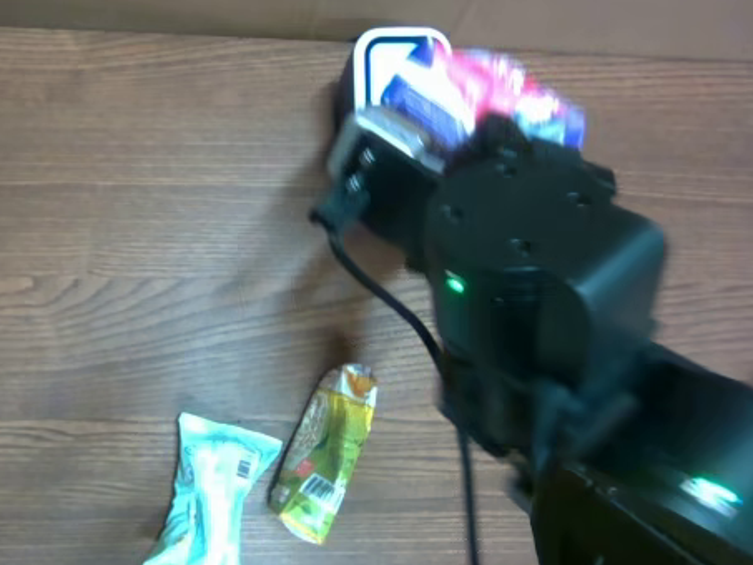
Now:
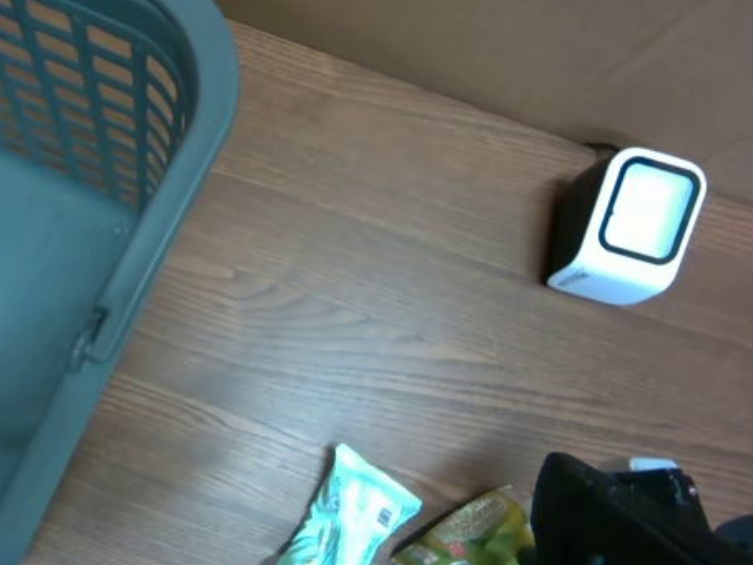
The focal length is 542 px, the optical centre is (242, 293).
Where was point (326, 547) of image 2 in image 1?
[195, 519]
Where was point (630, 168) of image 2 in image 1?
[373, 50]
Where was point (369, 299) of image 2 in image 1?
[178, 261]
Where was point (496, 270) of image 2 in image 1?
[296, 190]
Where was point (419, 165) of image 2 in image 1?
[191, 112]
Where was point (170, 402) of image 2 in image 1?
[3, 432]
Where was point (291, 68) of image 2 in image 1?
[33, 55]
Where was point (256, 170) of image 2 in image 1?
[26, 169]
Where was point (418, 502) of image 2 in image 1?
[277, 442]
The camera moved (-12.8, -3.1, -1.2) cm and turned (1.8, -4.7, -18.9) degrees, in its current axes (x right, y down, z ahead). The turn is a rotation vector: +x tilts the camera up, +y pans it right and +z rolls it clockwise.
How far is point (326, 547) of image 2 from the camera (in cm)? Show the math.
Match in image 1: (195, 519)
Lens distortion: small
Without the rotation = (195, 519) rotated by (-1.8, 4.7, 18.9) degrees = (165, 516)
Shift in x = 165 - 326 = -161 px
Pixels from centre = 165 - 242 = -77 px
Depth = (focal length × move right - pixels from centre × move ahead) / shift = (542 × (-12.8) - (-77) × (-1.2)) / (-161) = (-6937.6 - 92.4) / (-161) = -7030 / (-161) = 43.7 cm
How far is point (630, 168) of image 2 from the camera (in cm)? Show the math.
Match in image 1: (373, 50)
Lens distortion: small
Without the rotation = (373, 50) rotated by (-1.8, 4.7, 18.9) degrees = (489, 127)
Shift in x = 489 - 630 = -141 px
Pixels from centre = 489 - 242 = 247 px
Depth = (focal length × move right - pixels from centre × move ahead) / shift = (542 × (-12.8) - 247 × (-1.2)) / (-141) = (-6937.6 - (-296.4)) / (-141) = -6641.2 / (-141) = 47.1 cm
